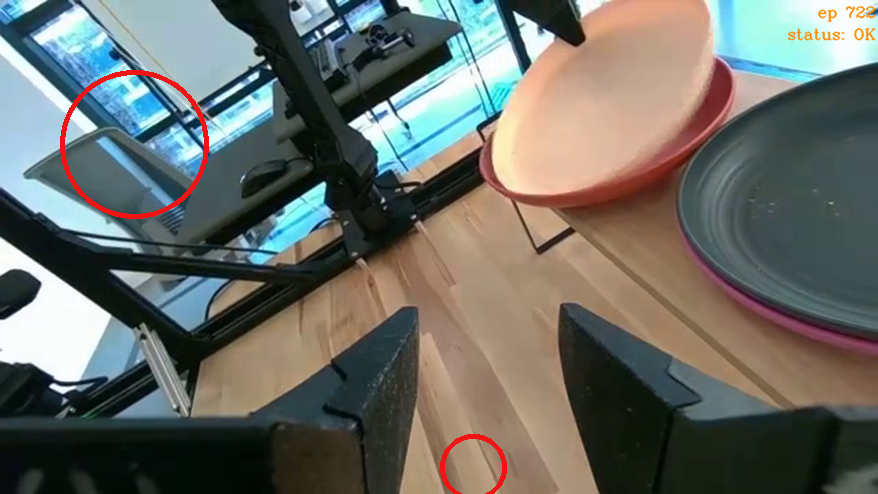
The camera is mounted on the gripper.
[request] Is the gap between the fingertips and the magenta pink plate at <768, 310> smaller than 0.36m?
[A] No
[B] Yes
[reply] B
